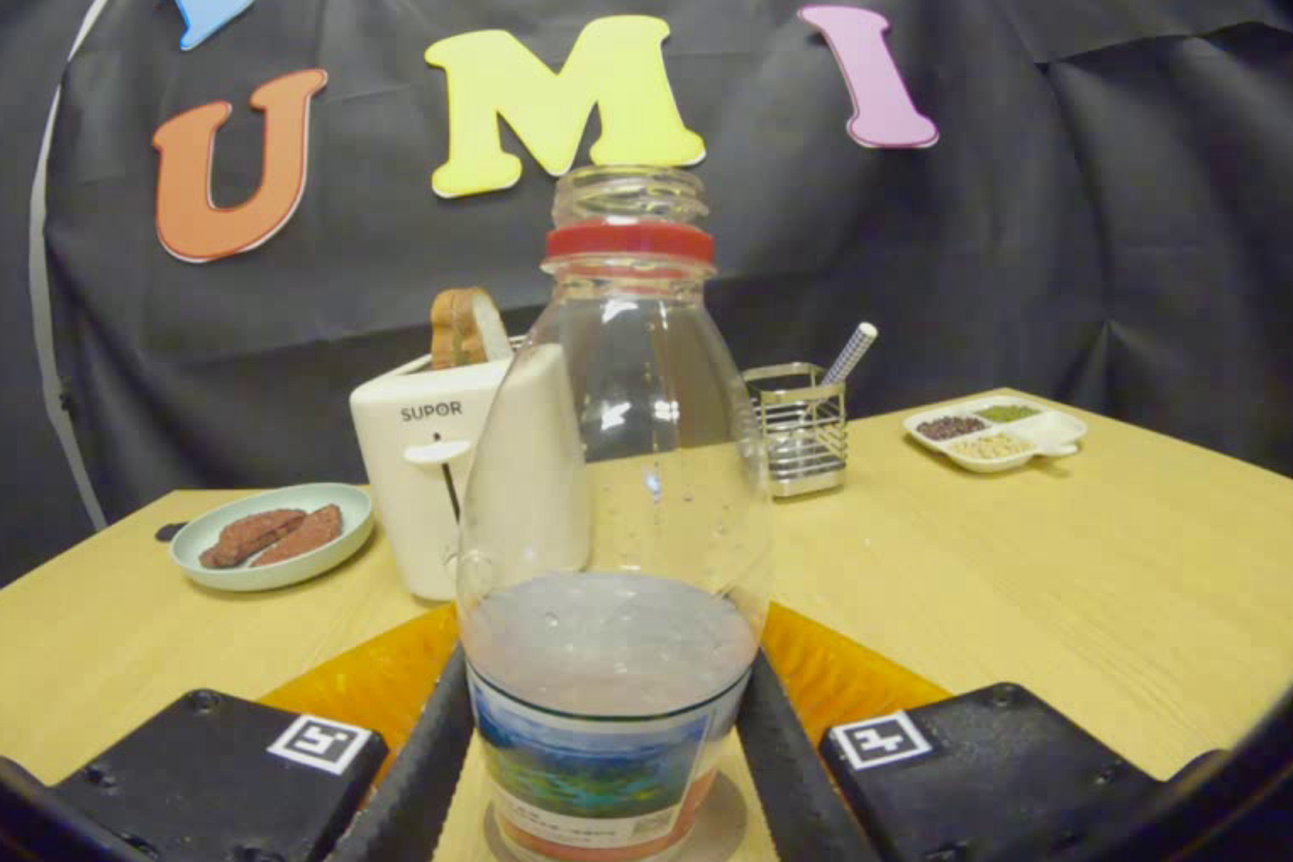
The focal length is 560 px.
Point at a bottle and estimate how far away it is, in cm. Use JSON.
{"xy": [612, 520], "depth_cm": 8.7}
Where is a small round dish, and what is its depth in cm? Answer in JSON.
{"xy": [310, 495], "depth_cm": 47.1}
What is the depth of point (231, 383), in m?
0.63
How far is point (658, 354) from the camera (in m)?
0.09
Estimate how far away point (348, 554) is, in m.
0.37
